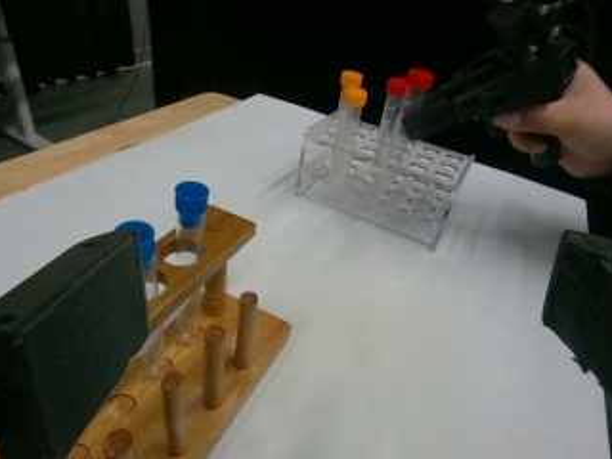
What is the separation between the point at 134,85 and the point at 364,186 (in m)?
2.326

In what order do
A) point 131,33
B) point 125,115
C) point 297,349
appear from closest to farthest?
point 297,349 → point 125,115 → point 131,33

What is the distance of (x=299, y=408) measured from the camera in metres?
0.248

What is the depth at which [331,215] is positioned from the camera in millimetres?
424

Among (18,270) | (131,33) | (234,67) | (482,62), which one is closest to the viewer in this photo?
(18,270)

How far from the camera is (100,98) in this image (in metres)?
2.141

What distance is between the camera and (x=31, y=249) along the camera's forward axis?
0.324 metres

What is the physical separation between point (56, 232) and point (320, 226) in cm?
23.0

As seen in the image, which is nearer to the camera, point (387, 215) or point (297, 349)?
point (297, 349)

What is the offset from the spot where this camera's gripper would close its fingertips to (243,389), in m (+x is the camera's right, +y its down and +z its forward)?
(-0.045, 0.084, 0.125)

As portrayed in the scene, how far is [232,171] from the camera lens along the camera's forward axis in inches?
18.44

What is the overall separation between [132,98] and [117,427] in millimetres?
2272

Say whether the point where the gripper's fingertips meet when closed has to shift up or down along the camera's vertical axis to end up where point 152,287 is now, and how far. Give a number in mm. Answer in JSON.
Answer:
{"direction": "down", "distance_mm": 20}

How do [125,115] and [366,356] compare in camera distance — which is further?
[125,115]

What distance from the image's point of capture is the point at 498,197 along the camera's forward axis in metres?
0.503

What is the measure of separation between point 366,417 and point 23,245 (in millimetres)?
289

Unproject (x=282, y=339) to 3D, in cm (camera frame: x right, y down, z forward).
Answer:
(-1.6, 7.2, 27.2)

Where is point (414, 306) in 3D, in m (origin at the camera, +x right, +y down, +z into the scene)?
(0.086, 0.062, 0.332)

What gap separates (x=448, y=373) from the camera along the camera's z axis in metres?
0.282

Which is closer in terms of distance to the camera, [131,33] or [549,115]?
[549,115]

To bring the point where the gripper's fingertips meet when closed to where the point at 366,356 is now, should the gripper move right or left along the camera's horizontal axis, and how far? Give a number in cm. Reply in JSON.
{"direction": "right", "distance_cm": 3.2}

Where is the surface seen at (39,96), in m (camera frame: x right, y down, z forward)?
(-1.327, -0.661, 2.050)

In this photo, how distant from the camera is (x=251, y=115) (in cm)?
60.6

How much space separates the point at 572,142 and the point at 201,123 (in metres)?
0.430

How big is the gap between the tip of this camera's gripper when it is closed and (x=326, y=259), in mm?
253

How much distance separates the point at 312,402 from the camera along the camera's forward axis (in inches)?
9.93

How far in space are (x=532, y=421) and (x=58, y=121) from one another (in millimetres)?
2134
